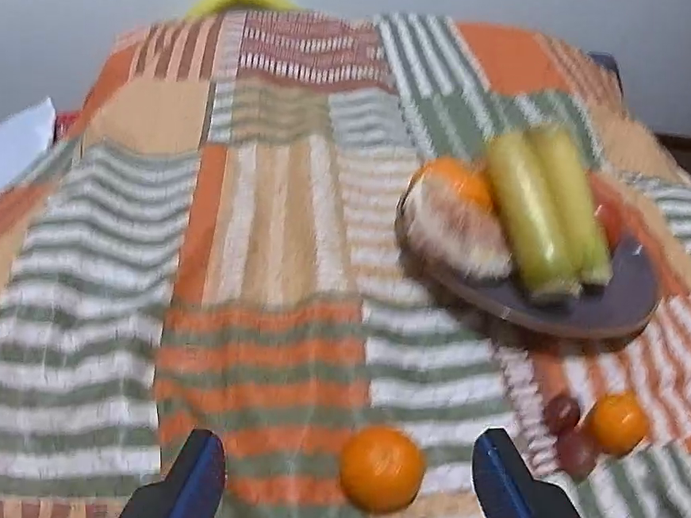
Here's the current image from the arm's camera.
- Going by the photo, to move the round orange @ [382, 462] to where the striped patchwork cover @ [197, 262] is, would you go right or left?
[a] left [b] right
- a
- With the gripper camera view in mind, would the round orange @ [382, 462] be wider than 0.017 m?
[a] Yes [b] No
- a
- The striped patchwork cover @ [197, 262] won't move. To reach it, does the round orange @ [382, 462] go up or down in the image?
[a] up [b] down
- a
